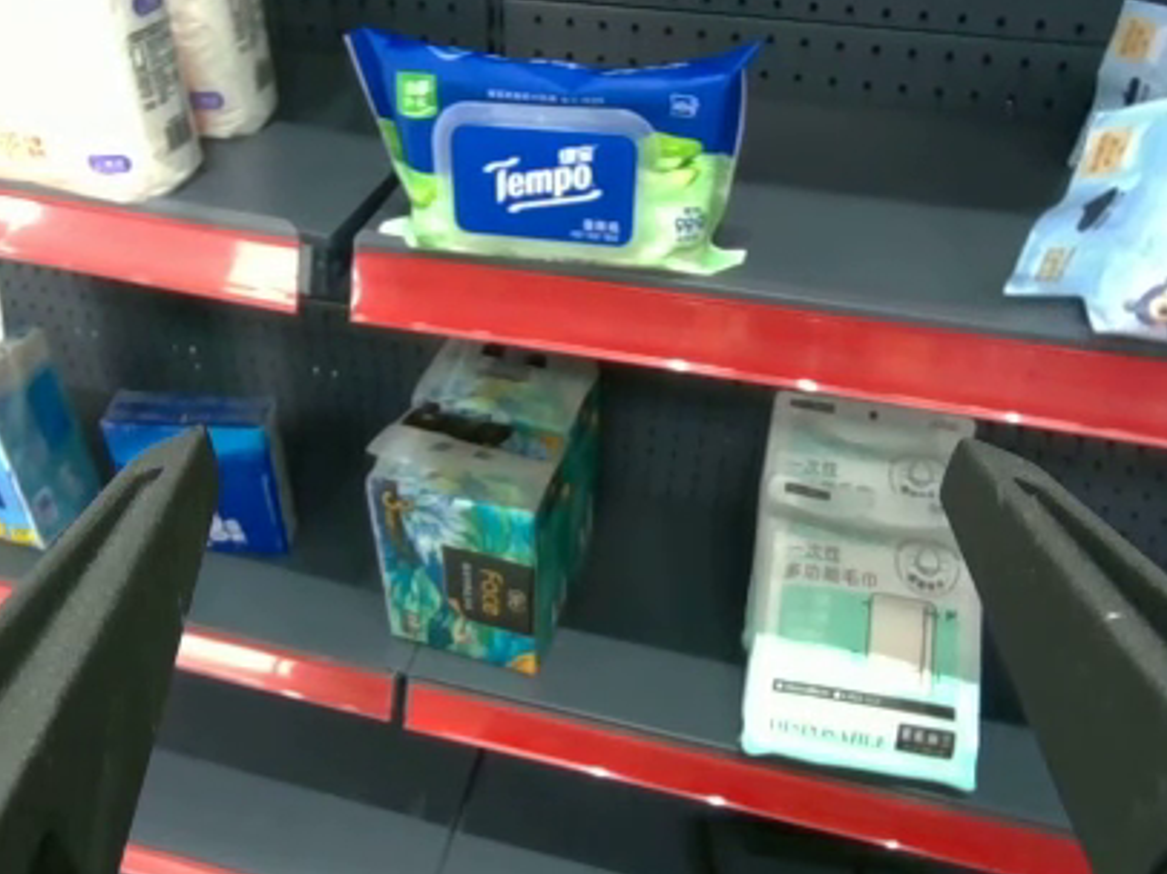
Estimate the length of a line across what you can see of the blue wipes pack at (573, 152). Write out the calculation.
True size ≈ 17.9 cm
Edges: (387, 144), (734, 160)
Apparent size = √((734 - 387)² + (160 - 144)²) = 347 px
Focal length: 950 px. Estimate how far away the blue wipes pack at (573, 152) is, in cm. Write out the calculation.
Depth = focal length · true size / apparent size = 950 · 17.9 / 347 = 49.0 cm
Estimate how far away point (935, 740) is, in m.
0.715
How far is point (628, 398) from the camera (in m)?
0.893
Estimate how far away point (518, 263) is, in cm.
50.9
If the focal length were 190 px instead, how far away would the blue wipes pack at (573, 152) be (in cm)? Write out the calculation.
Depth = focal length · true size / apparent size = 190 · 17.9 / 347 = 9.8 cm
